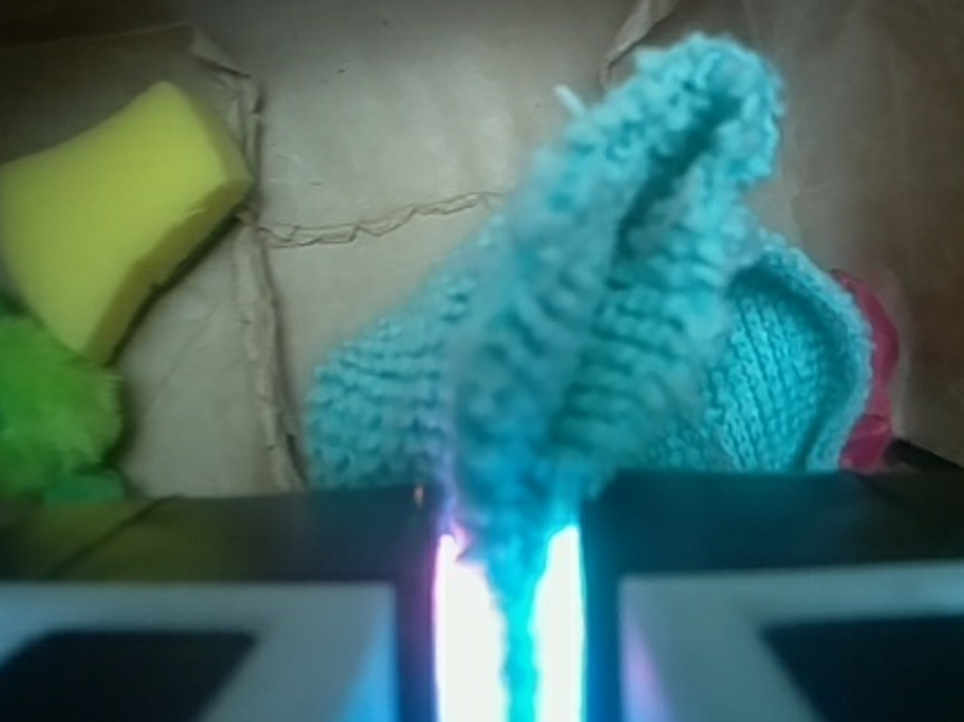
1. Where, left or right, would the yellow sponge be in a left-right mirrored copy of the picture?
Right
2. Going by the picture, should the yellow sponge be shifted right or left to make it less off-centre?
Right
